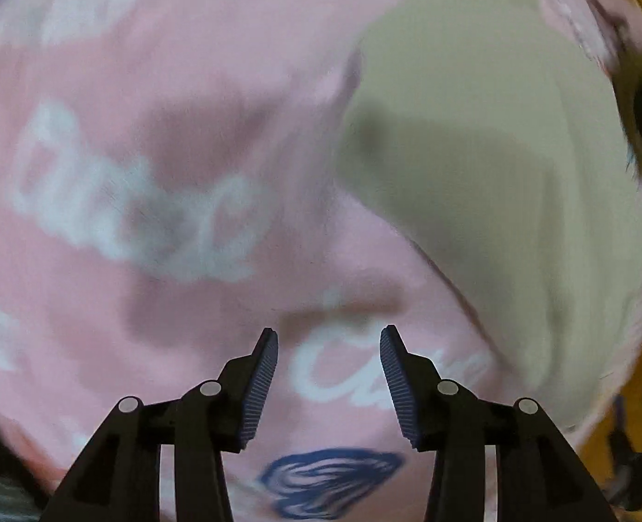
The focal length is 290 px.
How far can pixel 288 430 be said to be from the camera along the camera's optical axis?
163mm

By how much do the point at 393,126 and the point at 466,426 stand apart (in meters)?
0.15

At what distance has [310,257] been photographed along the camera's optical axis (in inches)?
5.76

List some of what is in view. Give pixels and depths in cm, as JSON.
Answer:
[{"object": "pink printed bedsheet", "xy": [147, 150], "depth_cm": 11.4}]

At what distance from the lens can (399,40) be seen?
0.445 ft

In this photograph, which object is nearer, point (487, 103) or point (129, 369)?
point (129, 369)

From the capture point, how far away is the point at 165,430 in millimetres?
64

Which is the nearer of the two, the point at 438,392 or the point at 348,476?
the point at 438,392

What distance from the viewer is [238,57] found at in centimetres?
11.6

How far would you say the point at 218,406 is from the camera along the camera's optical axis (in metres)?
0.07

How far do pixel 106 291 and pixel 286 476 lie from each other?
6.86 inches

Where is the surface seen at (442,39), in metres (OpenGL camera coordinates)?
(0.083, 0.154, -0.143)

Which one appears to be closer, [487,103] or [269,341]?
[269,341]

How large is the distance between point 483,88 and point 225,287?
216 mm

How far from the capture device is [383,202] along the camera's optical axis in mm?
151

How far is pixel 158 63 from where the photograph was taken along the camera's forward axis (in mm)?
104

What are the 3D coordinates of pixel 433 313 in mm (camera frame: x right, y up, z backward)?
(72, -33, -174)

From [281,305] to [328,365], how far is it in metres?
0.05
